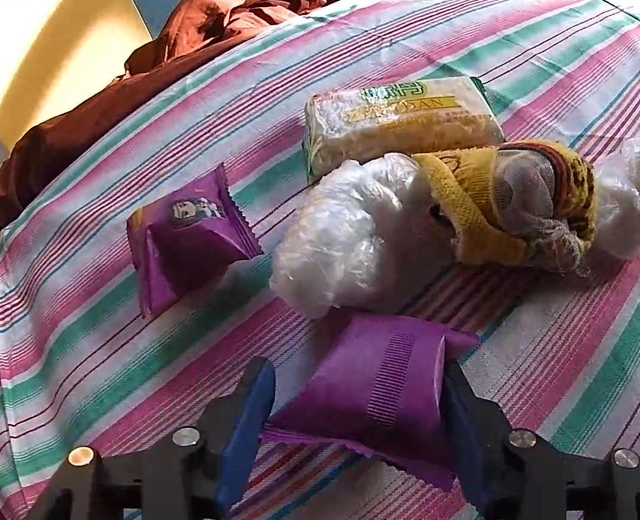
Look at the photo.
In three-dimensional space, how far apart are pixel x=218, y=189 and pixel x=318, y=165? Tell me briefly.
It's about 4.8 cm.

Which is farther away in this picture, pixel x=344, y=181 or pixel x=318, y=165? Tell me briefly.
The farther one is pixel x=318, y=165.

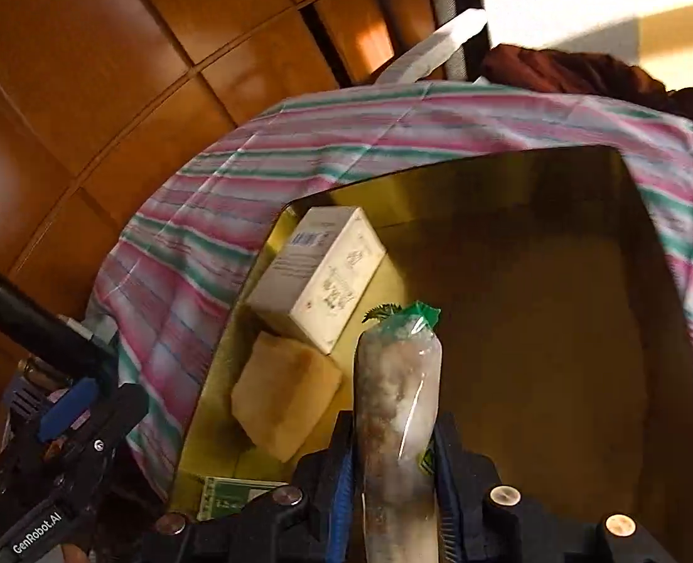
In three-dimensional space, how far apart are pixel x=640, y=250 and pixel x=680, y=228? Tell me briefly.
It's about 5.9 cm.

Which is farther away in this picture, pixel x=275, y=516 or pixel x=311, y=354? Tell me briefly.
The farther one is pixel x=311, y=354.

